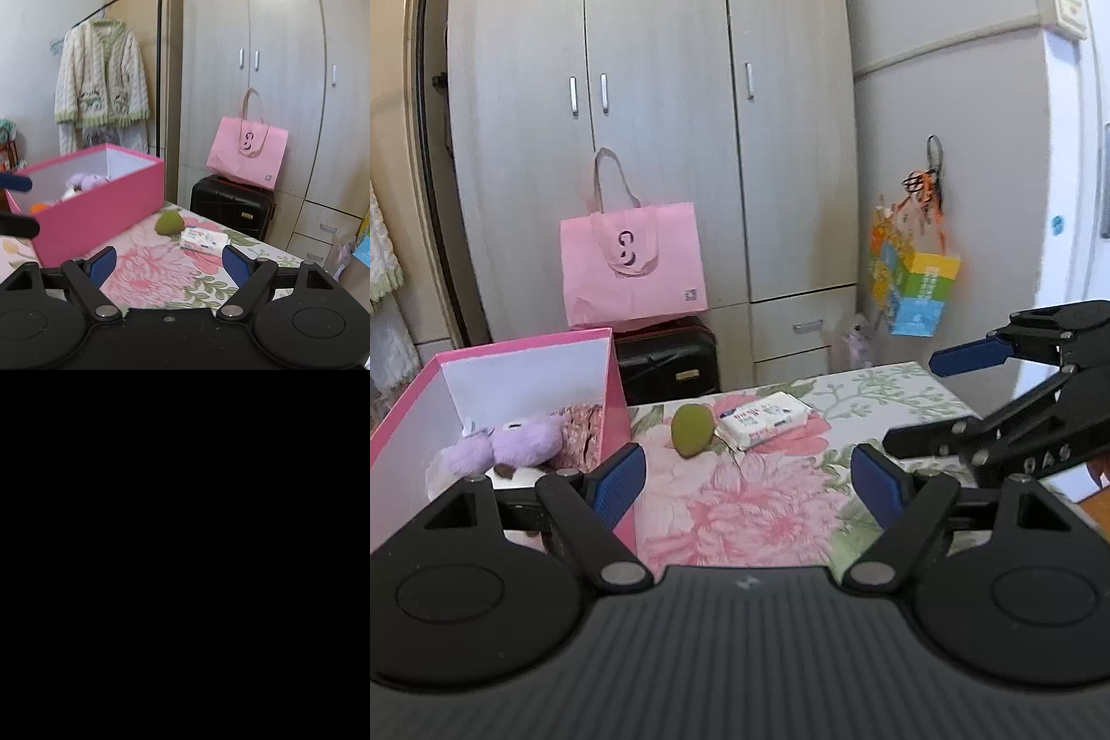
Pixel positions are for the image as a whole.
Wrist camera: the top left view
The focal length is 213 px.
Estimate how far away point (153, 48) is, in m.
1.062
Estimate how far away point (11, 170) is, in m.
1.068
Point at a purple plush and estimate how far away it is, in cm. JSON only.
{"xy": [85, 180], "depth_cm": 38.8}
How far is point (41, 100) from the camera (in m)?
1.260
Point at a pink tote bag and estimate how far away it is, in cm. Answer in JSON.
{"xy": [248, 153], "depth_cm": 82.5}
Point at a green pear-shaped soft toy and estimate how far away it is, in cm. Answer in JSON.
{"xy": [169, 223], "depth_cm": 37.8}
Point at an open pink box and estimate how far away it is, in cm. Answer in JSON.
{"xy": [97, 211], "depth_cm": 32.6}
